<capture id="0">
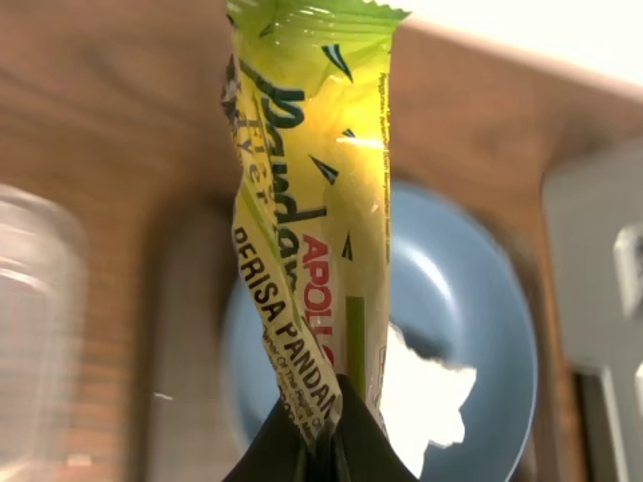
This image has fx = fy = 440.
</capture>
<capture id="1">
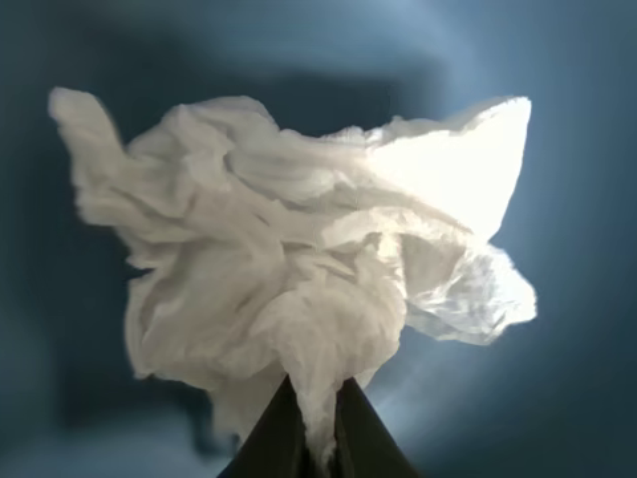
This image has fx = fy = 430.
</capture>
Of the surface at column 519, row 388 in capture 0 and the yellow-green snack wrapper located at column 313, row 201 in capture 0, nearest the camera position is the yellow-green snack wrapper located at column 313, row 201 in capture 0.
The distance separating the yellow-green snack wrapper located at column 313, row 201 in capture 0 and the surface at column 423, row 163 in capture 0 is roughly 29.2 cm.
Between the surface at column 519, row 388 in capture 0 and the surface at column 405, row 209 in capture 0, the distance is 13.8 cm.
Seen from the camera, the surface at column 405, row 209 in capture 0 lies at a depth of 28.3 cm.
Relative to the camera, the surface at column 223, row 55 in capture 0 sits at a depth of 30.2 cm.
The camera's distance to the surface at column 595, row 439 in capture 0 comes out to 33.7 cm.
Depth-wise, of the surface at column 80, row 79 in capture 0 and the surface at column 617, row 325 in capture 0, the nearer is the surface at column 80, row 79 in capture 0.
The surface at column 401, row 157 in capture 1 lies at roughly 10.5 cm from the camera.
